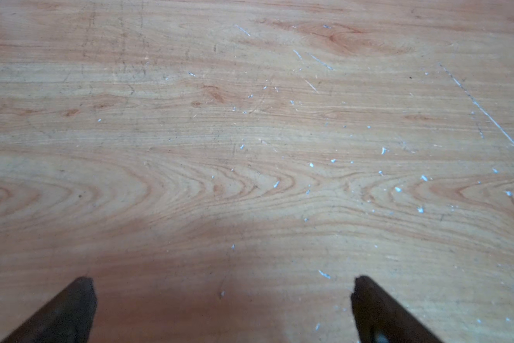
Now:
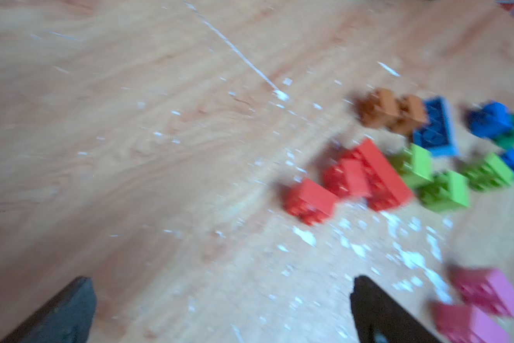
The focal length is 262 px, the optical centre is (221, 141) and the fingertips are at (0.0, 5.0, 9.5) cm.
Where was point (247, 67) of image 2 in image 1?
out of view
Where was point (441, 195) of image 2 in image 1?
out of view
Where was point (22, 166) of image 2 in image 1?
[256, 147]
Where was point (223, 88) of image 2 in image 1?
[494, 181]
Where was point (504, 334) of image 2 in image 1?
out of view
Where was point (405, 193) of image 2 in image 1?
out of view
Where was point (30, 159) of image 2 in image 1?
[264, 145]
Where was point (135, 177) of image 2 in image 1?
[362, 222]
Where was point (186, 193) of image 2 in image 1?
[424, 279]
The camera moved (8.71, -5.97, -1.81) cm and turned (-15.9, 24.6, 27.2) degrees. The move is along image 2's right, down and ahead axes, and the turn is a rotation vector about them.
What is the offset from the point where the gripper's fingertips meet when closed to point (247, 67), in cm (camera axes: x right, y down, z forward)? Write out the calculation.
In image 1: out of view, so can't triangulate
Depth by eye ≈ 29.6 cm
Right of the camera ≈ 3.0 cm
Down from the camera ≈ -7.8 cm
Offset = (right, down, depth) - fingertips = (3.0, -7.8, 29.6) - (0.0, 5.0, 9.5) = (3.0, -12.8, 20.1) cm
Would the fingertips close on that exact spot? no
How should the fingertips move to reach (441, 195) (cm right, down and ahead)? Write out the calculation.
In image 1: out of view, so can't triangulate
Depth by eye ≈ 25.6 cm
Right of the camera ≈ 21.6 cm
Down from the camera ≈ 5.0 cm
Offset = (right, down, depth) - fingertips = (21.6, 5.0, 25.6) - (0.0, 5.0, 9.5) = (21.6, 0.0, 16.1) cm
Would the fingertips close on that exact spot? no
